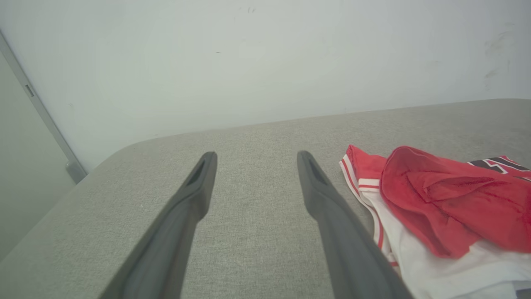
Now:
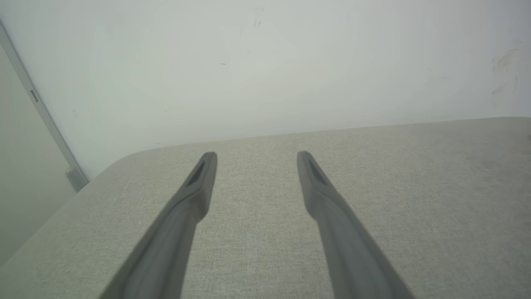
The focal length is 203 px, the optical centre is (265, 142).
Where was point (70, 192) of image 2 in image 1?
[70, 184]
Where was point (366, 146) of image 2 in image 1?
[360, 129]
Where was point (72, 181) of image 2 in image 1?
[71, 174]
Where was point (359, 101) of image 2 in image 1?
[354, 87]
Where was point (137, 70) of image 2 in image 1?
[132, 62]
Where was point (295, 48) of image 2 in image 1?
[290, 35]
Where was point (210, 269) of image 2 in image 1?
[212, 244]
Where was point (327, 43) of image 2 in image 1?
[321, 29]
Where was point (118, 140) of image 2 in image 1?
[115, 133]
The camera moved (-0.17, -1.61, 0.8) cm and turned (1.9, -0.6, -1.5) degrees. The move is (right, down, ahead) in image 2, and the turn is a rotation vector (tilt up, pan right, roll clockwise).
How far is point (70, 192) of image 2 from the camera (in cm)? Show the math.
Same point in image 1: (70, 184)
Lens distortion: too large to triangulate
Estimated depth ≈ 71.5 cm
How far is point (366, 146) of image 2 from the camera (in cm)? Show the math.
Same point in image 1: (360, 129)
Lens distortion: small
Corrected for the turn = (360, 129) rotated by (-1.9, 0.6, 1.5) degrees = (363, 138)
Parallax in y = 138 - 146 = -8 px, too small to triangulate
Estimated depth ≈ 39.3 cm
